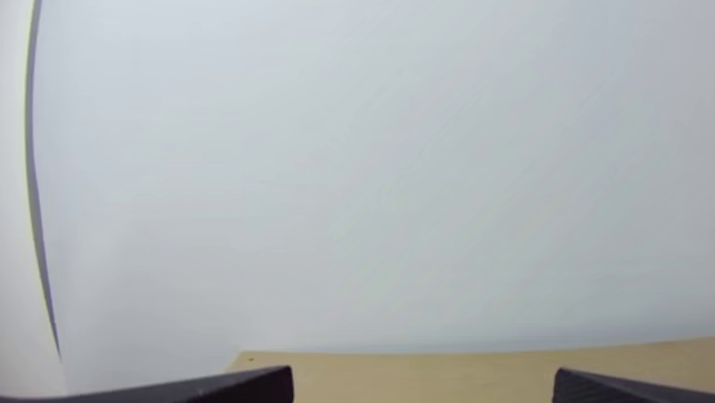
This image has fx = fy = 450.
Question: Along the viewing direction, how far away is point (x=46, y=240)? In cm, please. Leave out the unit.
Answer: 63.3

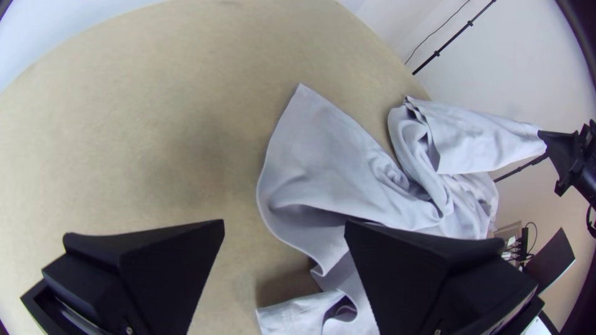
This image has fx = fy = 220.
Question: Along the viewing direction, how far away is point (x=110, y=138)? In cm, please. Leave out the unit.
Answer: 11.9

